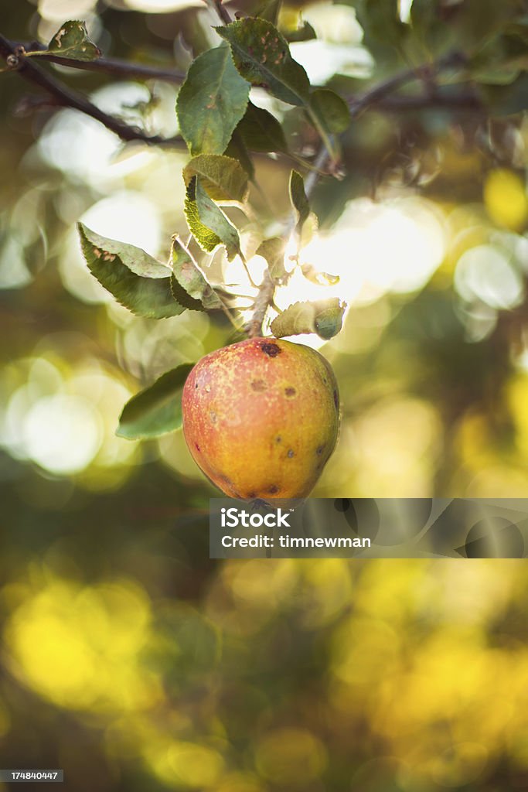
Camera-to-apple at [261, 418] range in cm? Reply in plain English.
Answer: The apple at [261, 418] is at a depth of 39.6 cm.
For this image, determine the depth of point [307, 433]. Report lengths in cm. Reply in plain English.
Answer: The range from the camera to point [307, 433] is 40.1 cm.
Need to know if the green leaf at [211, 101] is further from the camera than point [520, 52].
Answer: No.
whats closer to the camera point [160, 412] or point [434, 39]
Reply in plain English.
Answer: Between point [434, 39] and point [160, 412], the nearer to the camera turns out to be point [160, 412].
distance from point [307, 433] to the apple at [261, 418] in cm? Reply in plain English.
Answer: The direct distance between point [307, 433] and the apple at [261, 418] works out to 2.0 cm.
How far are the green leaf at [211, 101] and point [434, 39] from each other in cm? Reply in plain English.
Answer: Going straight from the green leaf at [211, 101] to point [434, 39] covers 25.3 cm.
dist point [160, 412] to point [520, 52] in cm? Reply in plain English.
Answer: The actual distance between point [160, 412] and point [520, 52] is close to 31.7 cm.
